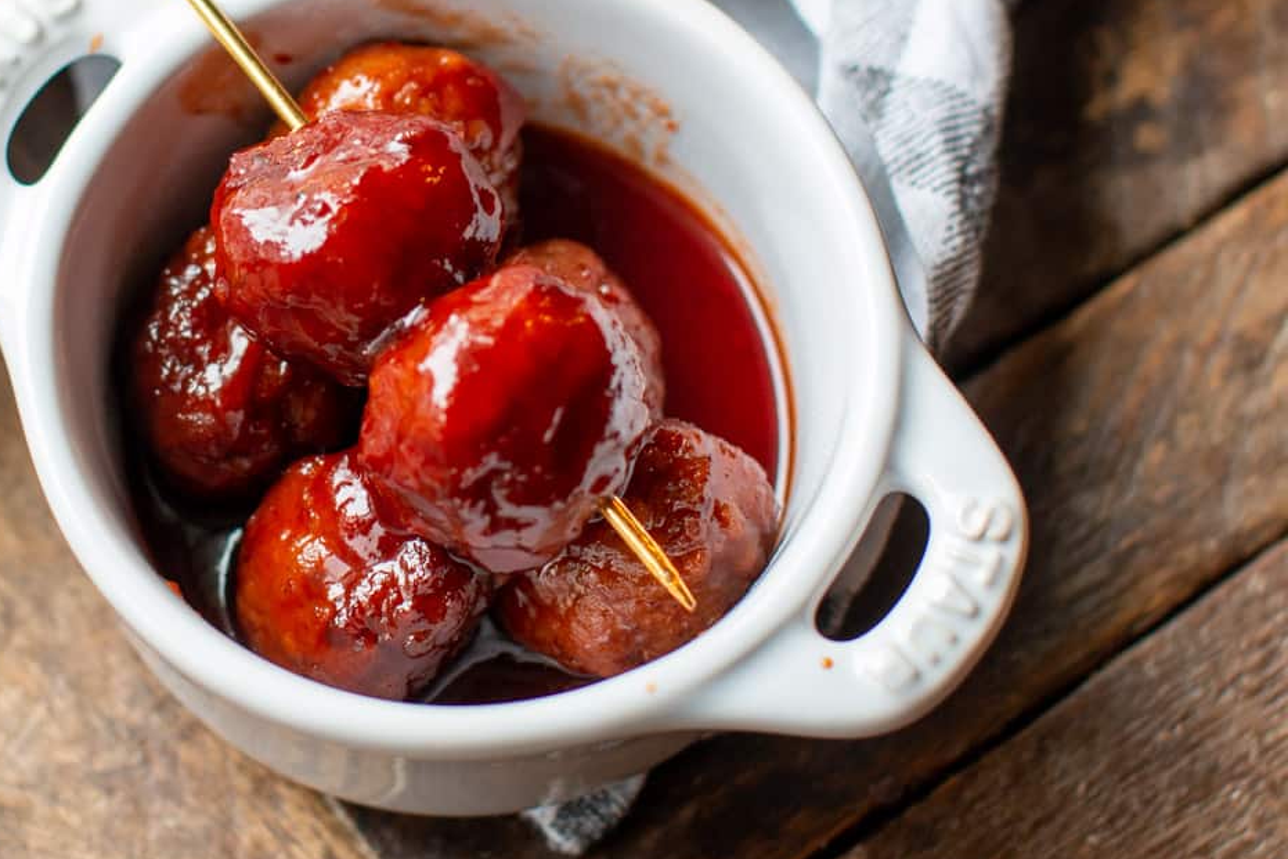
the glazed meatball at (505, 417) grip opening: 2.9 cm
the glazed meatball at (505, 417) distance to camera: 27.7 cm
